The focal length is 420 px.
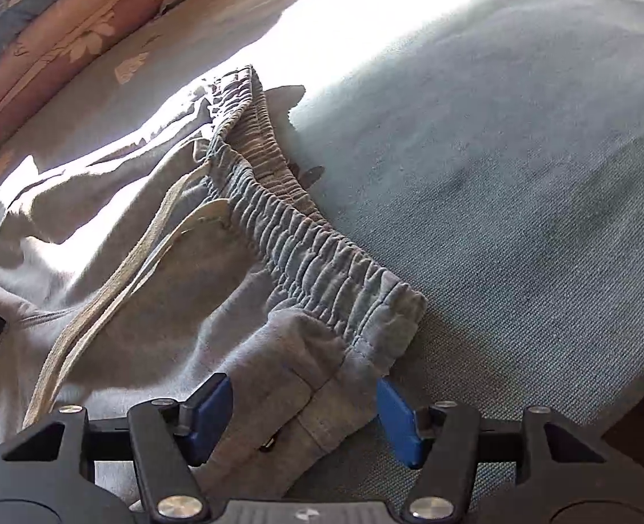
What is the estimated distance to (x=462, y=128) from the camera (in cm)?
25.1

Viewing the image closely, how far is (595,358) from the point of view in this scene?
154 mm

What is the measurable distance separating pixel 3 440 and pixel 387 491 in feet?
0.985

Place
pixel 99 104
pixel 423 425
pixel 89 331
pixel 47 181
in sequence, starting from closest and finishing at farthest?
pixel 423 425 → pixel 89 331 → pixel 47 181 → pixel 99 104

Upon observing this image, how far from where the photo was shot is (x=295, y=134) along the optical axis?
12.31 inches

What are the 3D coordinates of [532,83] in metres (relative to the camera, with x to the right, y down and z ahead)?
(0.144, -0.123, 0.249)

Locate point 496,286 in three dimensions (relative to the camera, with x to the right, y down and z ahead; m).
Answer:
(0.082, 0.011, 0.190)

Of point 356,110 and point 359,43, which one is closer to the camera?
point 356,110

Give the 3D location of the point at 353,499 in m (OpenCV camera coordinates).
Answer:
(0.014, 0.099, 0.159)

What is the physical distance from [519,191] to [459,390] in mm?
111

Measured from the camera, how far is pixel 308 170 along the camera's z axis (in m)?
0.284

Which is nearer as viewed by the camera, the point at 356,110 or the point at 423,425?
the point at 423,425

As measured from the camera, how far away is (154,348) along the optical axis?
0.736ft

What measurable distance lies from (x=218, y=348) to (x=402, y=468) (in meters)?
0.107

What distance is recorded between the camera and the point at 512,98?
0.249m

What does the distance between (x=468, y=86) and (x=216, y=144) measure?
17.9 cm

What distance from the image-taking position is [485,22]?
12.28 inches

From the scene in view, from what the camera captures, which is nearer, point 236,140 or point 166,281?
point 166,281

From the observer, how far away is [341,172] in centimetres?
27.0

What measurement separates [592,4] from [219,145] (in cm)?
35.4

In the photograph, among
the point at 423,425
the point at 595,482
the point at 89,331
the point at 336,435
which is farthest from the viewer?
the point at 89,331

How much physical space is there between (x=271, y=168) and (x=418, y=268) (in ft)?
0.405

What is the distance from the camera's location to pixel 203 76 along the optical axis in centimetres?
45.7
